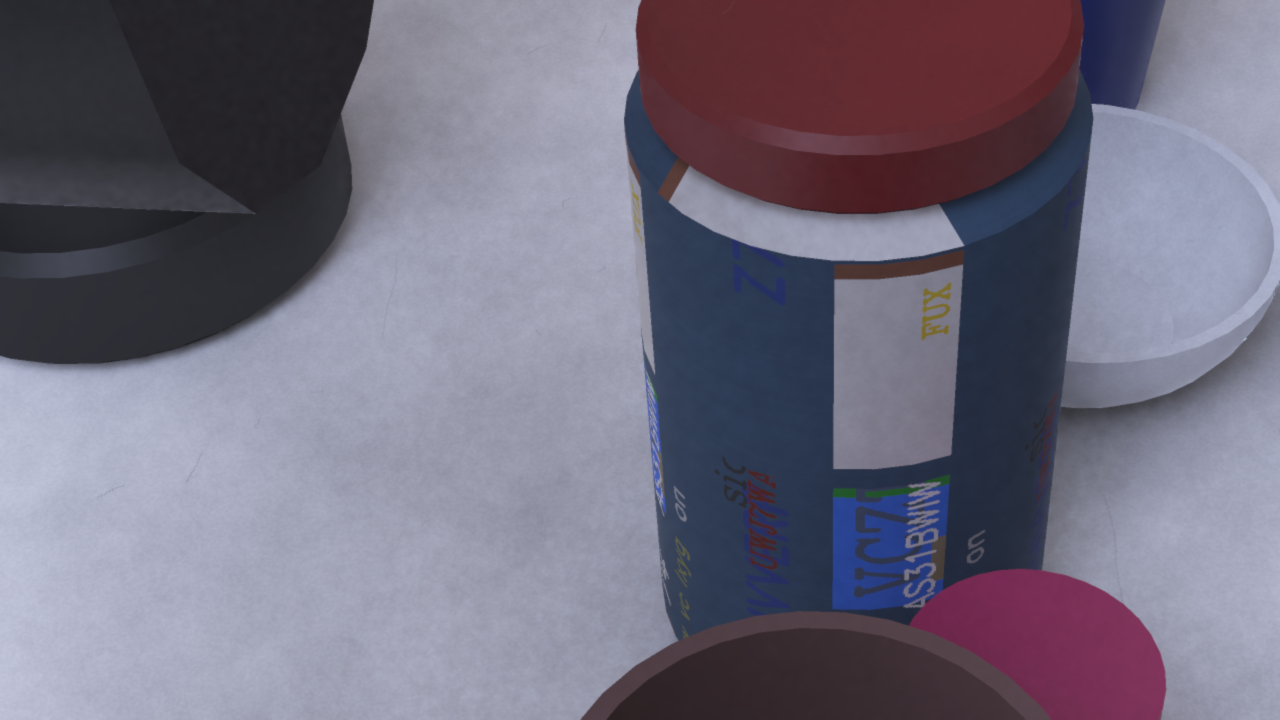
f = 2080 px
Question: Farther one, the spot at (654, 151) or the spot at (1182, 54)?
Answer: The spot at (1182, 54) is more distant.

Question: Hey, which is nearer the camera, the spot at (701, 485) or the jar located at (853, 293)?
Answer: The jar located at (853, 293) is closer.

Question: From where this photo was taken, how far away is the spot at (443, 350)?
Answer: The camera is 49.1 cm from the spot at (443, 350).

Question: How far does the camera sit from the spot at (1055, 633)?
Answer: It's 34.1 cm away.

